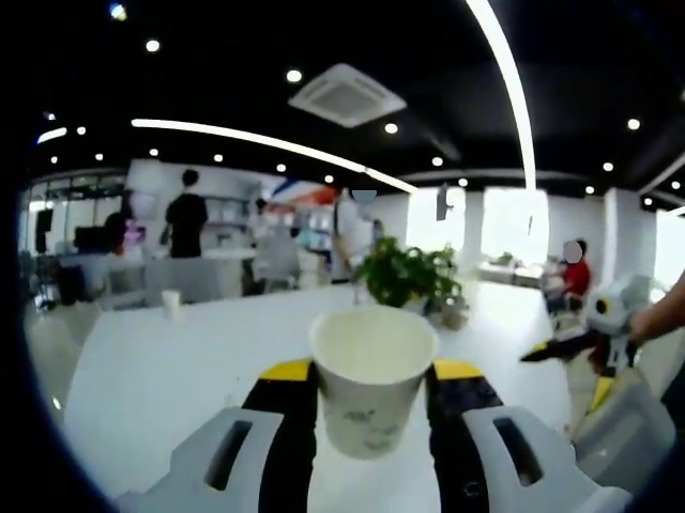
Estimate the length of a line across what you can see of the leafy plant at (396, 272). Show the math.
True span ≈ 35.8 cm
Opposite edges: (359, 266), (458, 283)
Span in pixels = √((458 - 359)² + (283 - 266)²) = 100 px
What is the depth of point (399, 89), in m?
2.139
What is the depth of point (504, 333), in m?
0.695
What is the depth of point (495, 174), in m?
4.066
